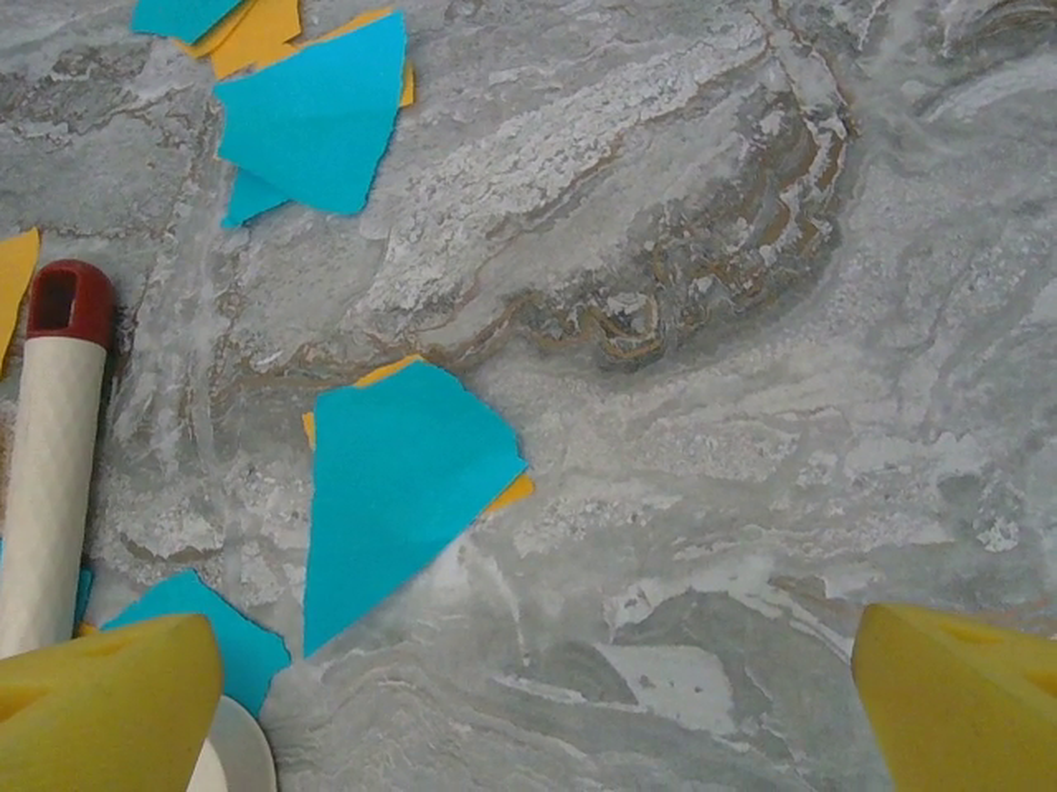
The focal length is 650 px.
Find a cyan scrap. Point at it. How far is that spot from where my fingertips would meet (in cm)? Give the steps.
Where the fingertips would meet: pixel (538, 640), depth ≈ 9.3 cm
Cyan scrap: pixel (398, 485), depth ≈ 19.3 cm
Ahead = object depth - fingertip depth = 19.3 - 9.3 = 10.0 cm
Right of the fingertips ≈ -4.0 cm
Down from the fingertips ≈ -0.9 cm
Straight-line distance = sqrt(ahead^2 + right^2 + down^2) = sqrt(10.0^2 + (-4.0)^2 + (-0.9)^2) = 10.8 cm
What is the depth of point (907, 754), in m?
0.084
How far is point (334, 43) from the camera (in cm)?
23.1
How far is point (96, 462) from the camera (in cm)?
22.4
